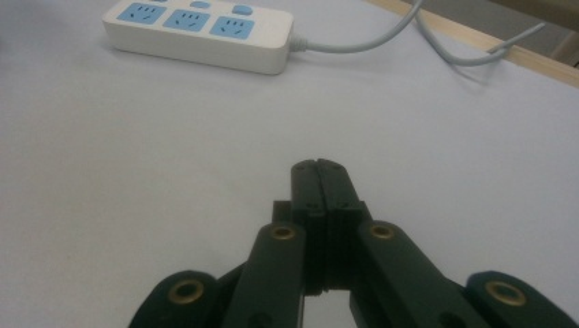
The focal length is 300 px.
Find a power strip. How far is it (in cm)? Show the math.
Pixel: (217, 33)
Edge pixels: (106, 14), (289, 45)
Size in the image = √((289 − 106)² + (45 − 14)²) = 186 px
Actual size ≈ 16.6 cm
Depth = focal length × actual size ÷ size in the image = 300 × 16.6 ÷ 186 = 26.8 cm
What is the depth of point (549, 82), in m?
0.318
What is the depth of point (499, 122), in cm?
27.1
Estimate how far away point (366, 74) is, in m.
0.295
